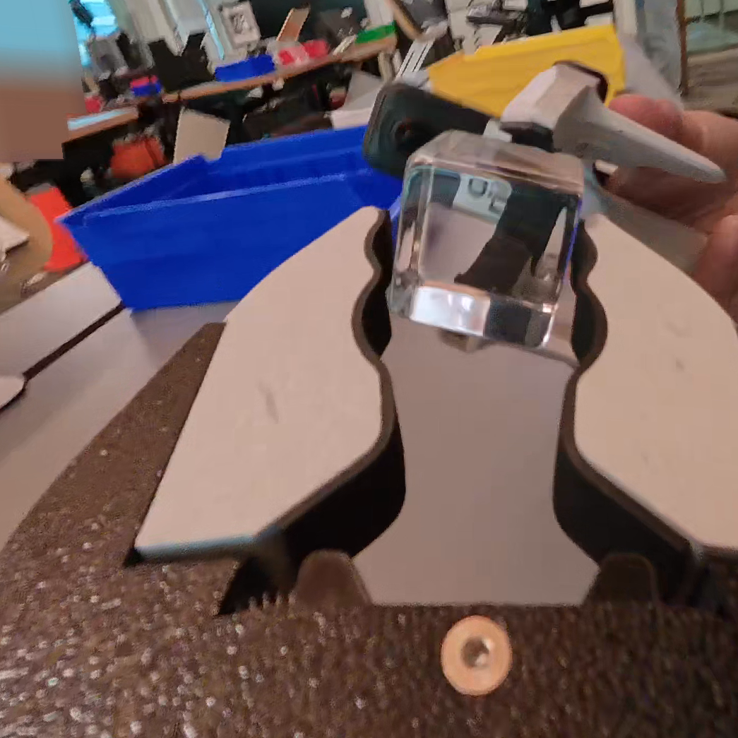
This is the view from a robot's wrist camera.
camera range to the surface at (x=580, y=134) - 13.9 centimeters
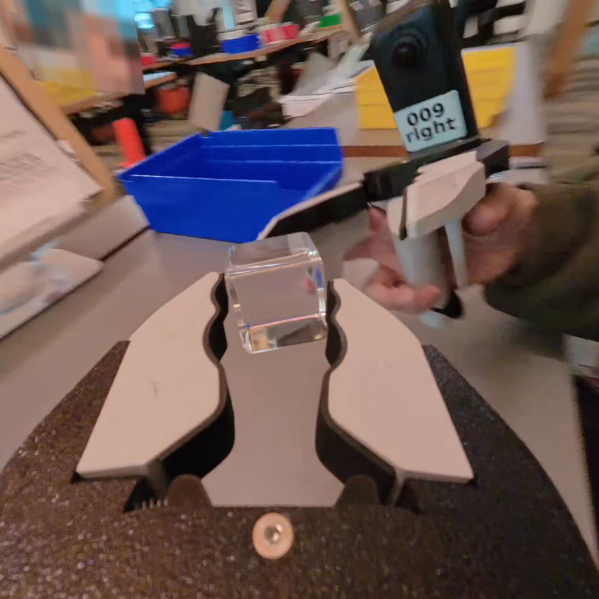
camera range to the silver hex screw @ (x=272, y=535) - 5.0 centimeters
